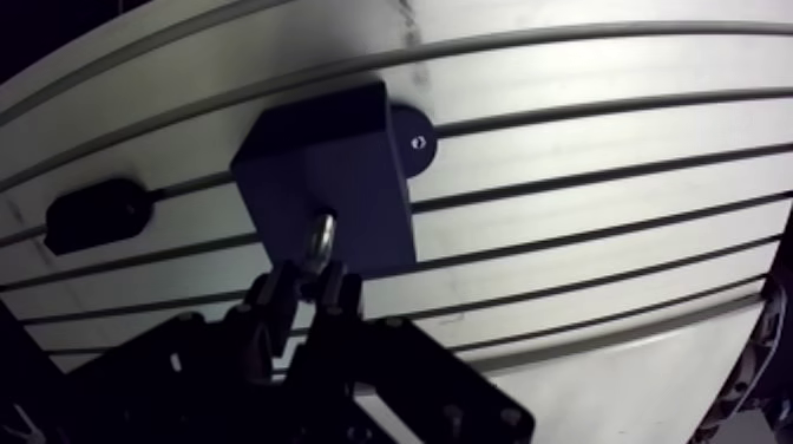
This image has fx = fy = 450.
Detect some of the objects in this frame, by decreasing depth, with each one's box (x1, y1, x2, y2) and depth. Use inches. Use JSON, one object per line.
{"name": "black plastic part", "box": [44, 178, 153, 255], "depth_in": 10.8}
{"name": "black plastic part", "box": [391, 105, 438, 178], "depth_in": 10.0}
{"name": "dark blue box", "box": [231, 83, 415, 274], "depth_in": 7.7}

